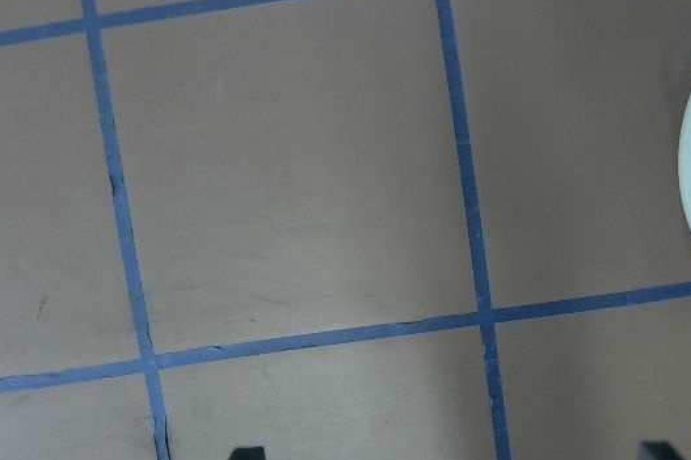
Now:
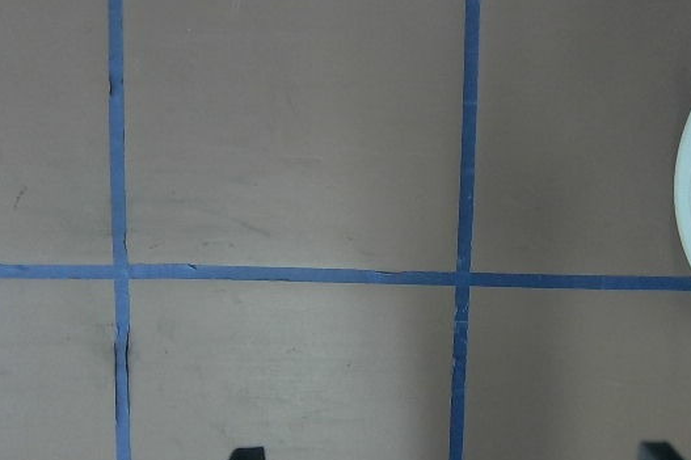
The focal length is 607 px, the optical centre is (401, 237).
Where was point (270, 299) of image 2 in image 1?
[298, 367]
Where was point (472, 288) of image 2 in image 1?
[497, 325]
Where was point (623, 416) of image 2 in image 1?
[671, 429]
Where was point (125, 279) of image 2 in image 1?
[154, 371]
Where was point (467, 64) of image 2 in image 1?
[453, 106]
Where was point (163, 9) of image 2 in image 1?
[151, 104]
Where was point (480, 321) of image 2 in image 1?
[510, 356]
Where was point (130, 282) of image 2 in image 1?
[160, 372]
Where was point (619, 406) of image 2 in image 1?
[666, 420]
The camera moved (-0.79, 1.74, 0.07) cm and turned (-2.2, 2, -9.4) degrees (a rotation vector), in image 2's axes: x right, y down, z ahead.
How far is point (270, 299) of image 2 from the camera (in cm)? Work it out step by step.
Match in image 1: (298, 367)
Lens distortion: small
Corrected for the turn = (298, 367) rotated by (2.2, -2, 9.4) degrees = (259, 324)
Shift in y = 324 − 299 = 25 px
Pixels from centre = 324 − 237 = 87 px
Depth = (focal length × move down − pixels from centre × move ahead) / shift = (607 × 1.74 − 87 × 0.07) / 25 = (1056.18 − 6.09) / 25 = 1050.09 / 25 = 42.0 cm
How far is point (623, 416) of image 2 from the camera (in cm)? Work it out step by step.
Match in image 1: (671, 429)
Lens distortion: small
Corrected for the turn = (671, 429) rotated by (2.2, -2, 9.4) degrees = (611, 440)
Shift in y = 440 − 416 = 24 px
Pixels from centre = 440 − 237 = 203 px
Depth = (focal length × move down − pixels from centre × move ahead) / shift = (607 × 1.74 − 203 × 0.07) / 24 = (1056.18 − 14.21) / 24 = 1041.97 / 24 = 43.4 cm
